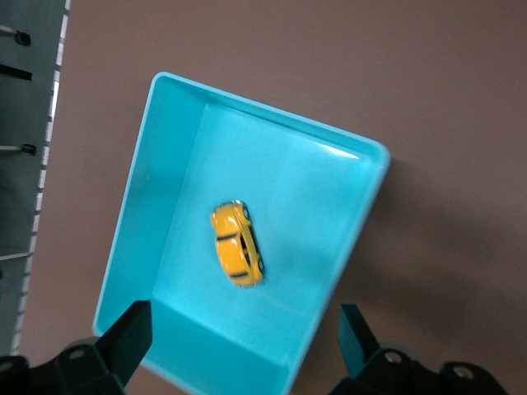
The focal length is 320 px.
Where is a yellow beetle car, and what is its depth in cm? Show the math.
Location: (236, 248)
Endpoints: (224, 203), (248, 285)
Size in the image = √((248 − 224)² + (285 − 203)²) = 85 px
Physical size ≈ 10.8 cm
Depth = focal length × physical size ÷ size in the image = 320 × 10.8 ÷ 85 = 40.7 cm
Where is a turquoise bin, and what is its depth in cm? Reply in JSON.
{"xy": [212, 146], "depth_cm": 41.9}
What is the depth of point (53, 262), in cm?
52.6
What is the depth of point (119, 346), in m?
0.12
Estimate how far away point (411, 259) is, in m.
0.36
